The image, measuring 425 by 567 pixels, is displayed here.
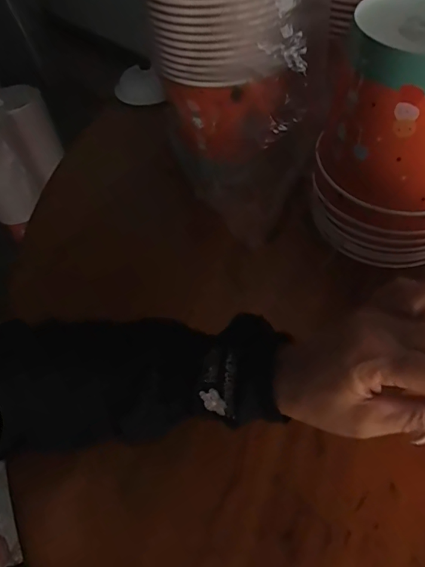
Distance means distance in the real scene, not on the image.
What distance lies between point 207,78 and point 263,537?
16.10 inches

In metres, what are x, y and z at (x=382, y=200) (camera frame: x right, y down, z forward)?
(0.156, -0.076, 0.391)

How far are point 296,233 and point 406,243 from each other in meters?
0.116

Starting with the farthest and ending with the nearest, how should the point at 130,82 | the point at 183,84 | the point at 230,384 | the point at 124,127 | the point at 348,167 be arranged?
the point at 130,82 > the point at 124,127 > the point at 183,84 > the point at 348,167 > the point at 230,384

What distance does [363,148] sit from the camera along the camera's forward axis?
1.195 feet

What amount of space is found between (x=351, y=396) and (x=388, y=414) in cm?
2.4

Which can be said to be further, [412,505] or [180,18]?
[180,18]

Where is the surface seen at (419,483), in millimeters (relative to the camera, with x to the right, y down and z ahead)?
(154, 148, 323)

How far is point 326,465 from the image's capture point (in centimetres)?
33.7

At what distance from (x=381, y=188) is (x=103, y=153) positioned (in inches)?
15.29

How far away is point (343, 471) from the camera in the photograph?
1.094ft

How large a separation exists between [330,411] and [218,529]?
0.445 feet

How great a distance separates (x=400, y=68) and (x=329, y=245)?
19.8 cm

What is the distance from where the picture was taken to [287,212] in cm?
48.5

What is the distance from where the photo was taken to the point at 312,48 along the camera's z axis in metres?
0.378

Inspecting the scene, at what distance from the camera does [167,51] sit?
16.75 inches

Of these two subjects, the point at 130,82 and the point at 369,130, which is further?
the point at 130,82

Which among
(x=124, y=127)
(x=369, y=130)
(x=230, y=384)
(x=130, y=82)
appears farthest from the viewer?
(x=130, y=82)

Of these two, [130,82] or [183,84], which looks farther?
[130,82]

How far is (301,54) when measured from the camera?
369 millimetres

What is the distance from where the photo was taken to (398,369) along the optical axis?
22.1 cm

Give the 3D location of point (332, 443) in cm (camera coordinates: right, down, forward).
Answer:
(9.5, 12.6, 34.6)

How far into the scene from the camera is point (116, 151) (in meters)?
0.612
